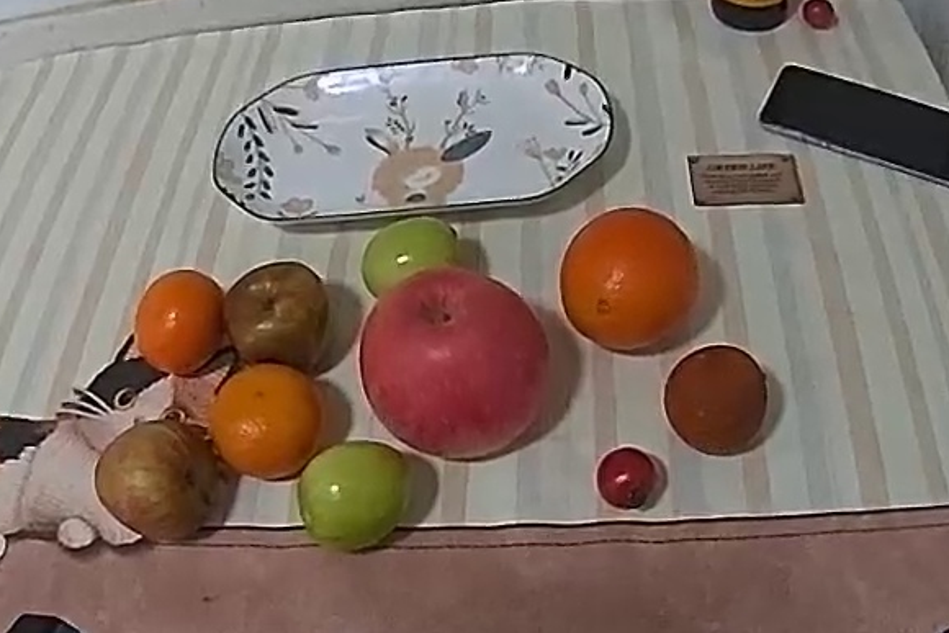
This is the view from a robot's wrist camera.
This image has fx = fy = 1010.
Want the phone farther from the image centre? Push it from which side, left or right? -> Left
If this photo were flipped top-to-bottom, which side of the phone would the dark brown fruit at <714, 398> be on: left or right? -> Left
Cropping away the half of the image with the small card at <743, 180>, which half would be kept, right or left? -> Left
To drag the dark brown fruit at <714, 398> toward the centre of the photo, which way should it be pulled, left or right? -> Left
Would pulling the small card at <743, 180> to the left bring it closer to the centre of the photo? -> Yes
